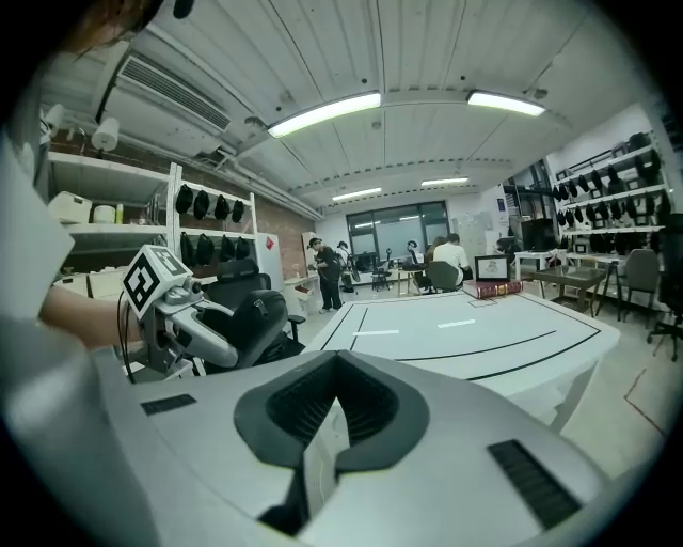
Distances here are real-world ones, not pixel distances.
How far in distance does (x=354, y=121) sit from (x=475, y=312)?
8.767 ft

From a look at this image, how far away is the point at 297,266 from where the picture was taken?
3.67 metres

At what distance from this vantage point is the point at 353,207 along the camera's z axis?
4792 millimetres

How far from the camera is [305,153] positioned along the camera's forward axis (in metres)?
2.42

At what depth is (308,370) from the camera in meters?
0.08

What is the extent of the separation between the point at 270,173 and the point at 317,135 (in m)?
1.35

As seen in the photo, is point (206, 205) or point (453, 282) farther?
point (453, 282)

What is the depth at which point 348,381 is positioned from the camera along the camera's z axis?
0.295 feet

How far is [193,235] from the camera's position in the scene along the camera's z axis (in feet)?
3.51

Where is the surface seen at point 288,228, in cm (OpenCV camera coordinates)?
(-134.9, -111.5, 392.9)

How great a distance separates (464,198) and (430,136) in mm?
3109

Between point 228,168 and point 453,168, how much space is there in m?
4.42

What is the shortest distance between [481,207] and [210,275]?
265.92 inches

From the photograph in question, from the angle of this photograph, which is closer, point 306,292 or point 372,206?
point 306,292

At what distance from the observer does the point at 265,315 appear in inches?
6.55

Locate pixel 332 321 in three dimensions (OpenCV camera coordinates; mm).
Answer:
(-35, 188, 598)

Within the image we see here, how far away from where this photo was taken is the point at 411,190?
4.42m

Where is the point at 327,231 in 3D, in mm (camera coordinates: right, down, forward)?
(-458, -1280, 4993)

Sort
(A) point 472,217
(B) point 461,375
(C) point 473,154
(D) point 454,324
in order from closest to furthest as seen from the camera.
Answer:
1. (B) point 461,375
2. (D) point 454,324
3. (C) point 473,154
4. (A) point 472,217

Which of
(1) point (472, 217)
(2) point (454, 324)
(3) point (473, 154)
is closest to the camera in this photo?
(2) point (454, 324)

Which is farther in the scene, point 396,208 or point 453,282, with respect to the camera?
point 396,208

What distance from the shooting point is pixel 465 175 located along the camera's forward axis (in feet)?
10.88

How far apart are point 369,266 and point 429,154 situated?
3.27 m
